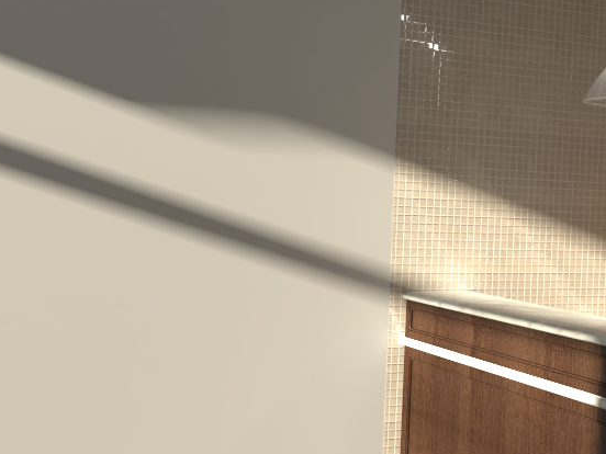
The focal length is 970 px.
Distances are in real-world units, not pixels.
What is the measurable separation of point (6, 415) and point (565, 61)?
8.79 ft

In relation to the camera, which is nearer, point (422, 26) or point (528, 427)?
point (528, 427)

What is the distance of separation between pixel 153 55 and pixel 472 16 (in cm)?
137

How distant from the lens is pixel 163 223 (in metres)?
3.48

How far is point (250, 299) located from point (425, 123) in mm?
1012

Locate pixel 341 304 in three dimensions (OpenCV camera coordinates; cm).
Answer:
(15, 30, 379)

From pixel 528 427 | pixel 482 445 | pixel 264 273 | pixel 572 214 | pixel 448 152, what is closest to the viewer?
pixel 528 427

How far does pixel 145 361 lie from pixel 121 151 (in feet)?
2.48

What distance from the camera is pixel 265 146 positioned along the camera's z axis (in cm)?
363

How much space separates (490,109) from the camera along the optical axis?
403 centimetres

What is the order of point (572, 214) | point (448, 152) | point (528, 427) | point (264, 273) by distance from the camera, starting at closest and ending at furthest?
point (528, 427)
point (264, 273)
point (448, 152)
point (572, 214)

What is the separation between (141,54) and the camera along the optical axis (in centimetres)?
342

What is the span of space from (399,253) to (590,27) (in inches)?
53.0

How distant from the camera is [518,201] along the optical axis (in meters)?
4.11

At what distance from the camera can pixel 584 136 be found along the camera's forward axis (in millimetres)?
4234

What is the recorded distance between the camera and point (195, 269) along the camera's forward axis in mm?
3541

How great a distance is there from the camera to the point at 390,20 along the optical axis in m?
3.82

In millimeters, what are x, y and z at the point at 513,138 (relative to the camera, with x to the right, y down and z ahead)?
(885, -373, 4084)

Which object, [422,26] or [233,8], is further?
[422,26]

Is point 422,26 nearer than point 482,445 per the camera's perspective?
No

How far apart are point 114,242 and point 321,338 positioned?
90 cm

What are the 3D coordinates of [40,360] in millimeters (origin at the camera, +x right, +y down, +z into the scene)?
(-903, 457, 3330)

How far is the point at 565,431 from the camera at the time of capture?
9.94 ft
